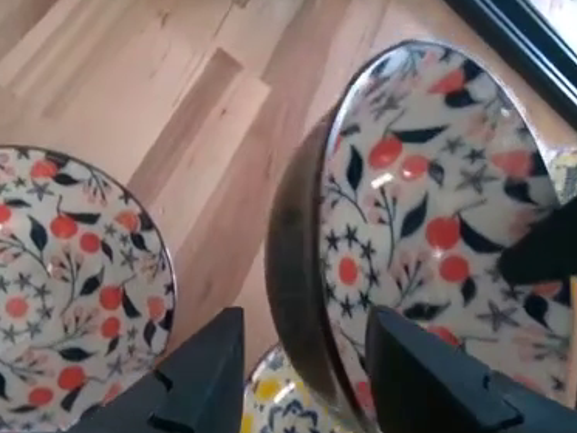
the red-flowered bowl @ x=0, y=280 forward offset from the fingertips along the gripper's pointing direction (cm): 12
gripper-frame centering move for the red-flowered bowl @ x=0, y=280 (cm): left by 13 / down by 4
